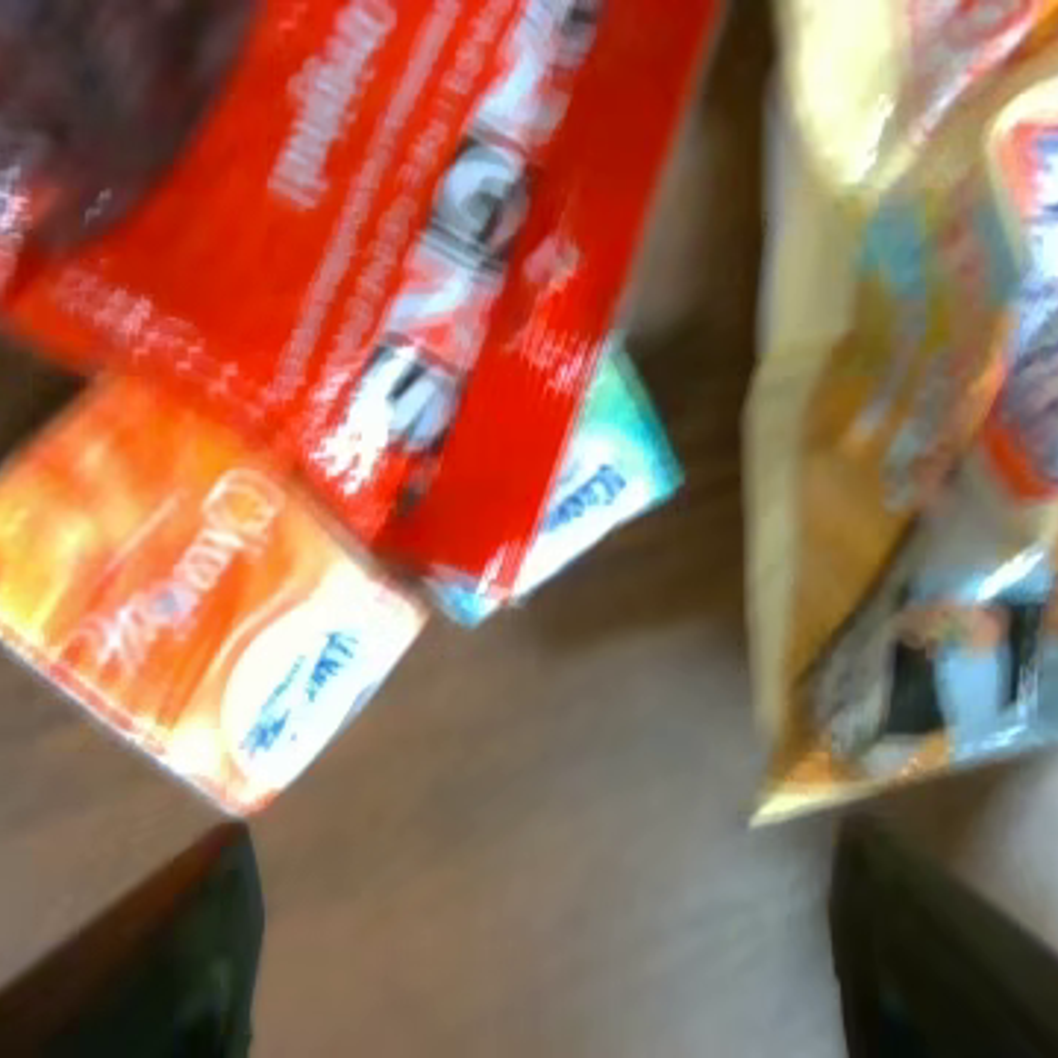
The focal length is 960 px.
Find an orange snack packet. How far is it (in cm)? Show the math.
Pixel: (160, 577)
Endpoints: (16, 460), (347, 718)
Apparent size = sqrt((347 - 16)^2 + (718 - 460)^2) = 420 px
Actual size ≈ 7.5 cm
Distance = focal length * actual size / apparent size = 960 * 7.5 / 420 = 17.1 cm
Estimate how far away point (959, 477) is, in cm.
18.7
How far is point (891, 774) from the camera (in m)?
0.186
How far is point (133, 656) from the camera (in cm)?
17.2
